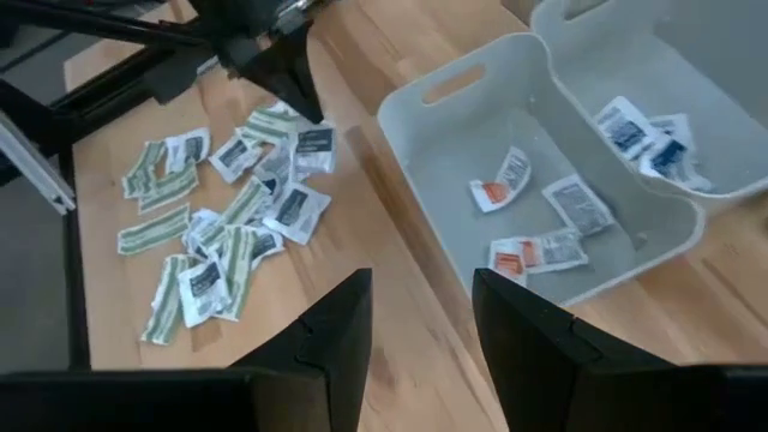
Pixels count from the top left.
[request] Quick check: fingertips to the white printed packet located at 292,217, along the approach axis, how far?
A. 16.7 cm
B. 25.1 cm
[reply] B. 25.1 cm
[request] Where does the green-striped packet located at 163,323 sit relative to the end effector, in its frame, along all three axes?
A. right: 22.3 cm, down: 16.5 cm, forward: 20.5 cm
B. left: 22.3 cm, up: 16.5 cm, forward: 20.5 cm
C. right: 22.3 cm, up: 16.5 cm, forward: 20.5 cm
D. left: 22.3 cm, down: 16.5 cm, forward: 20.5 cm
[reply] D. left: 22.3 cm, down: 16.5 cm, forward: 20.5 cm
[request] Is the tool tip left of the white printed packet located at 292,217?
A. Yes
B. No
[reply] B. No
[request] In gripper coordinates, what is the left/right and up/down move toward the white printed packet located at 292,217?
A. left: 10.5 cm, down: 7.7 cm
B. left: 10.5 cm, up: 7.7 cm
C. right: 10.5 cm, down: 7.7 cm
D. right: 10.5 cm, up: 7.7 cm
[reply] A. left: 10.5 cm, down: 7.7 cm
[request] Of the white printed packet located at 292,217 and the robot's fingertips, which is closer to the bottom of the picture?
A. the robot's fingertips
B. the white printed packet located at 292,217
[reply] A. the robot's fingertips
